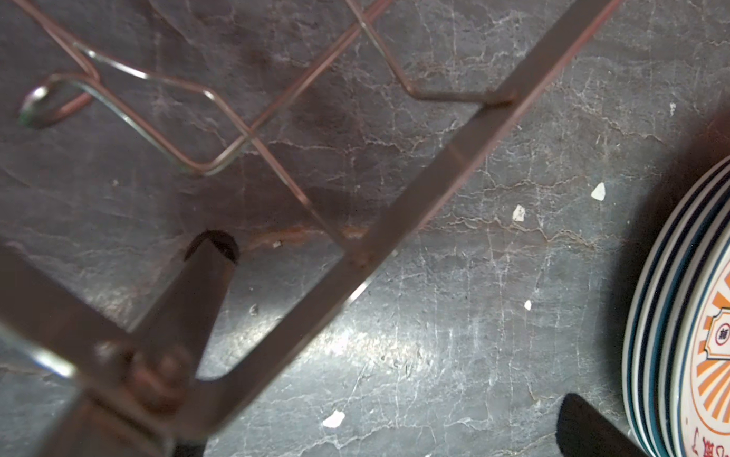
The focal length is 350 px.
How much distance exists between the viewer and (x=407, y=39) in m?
0.130

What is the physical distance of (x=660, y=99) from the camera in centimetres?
17.0

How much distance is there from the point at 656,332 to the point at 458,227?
0.336ft

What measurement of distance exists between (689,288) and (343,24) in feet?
0.572

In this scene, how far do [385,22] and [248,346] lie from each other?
122 mm

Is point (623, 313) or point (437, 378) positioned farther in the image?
point (623, 313)

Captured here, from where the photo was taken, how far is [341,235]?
13.6cm

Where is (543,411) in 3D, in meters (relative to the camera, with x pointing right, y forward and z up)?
(0.095, 0.188, -0.090)

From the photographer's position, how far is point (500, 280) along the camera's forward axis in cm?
16.3

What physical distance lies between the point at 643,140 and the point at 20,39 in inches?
9.73

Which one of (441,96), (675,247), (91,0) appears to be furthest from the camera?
(675,247)

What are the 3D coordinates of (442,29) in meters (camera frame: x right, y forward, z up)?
(0.030, 0.133, 0.071)

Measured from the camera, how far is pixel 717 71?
17.8cm

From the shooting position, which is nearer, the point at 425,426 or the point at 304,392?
the point at 304,392

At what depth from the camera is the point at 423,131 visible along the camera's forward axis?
13.9 cm

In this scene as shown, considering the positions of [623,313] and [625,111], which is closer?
[625,111]

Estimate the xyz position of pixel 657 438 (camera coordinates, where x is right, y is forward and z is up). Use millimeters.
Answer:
(143, 170, -96)

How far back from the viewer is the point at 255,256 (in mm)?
130

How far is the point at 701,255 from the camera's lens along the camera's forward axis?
0.478ft

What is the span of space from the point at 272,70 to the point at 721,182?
0.202 m

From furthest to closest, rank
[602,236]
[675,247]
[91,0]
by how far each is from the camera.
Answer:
[602,236]
[675,247]
[91,0]

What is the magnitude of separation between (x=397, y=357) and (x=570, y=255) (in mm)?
98

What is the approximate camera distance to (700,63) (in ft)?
0.571
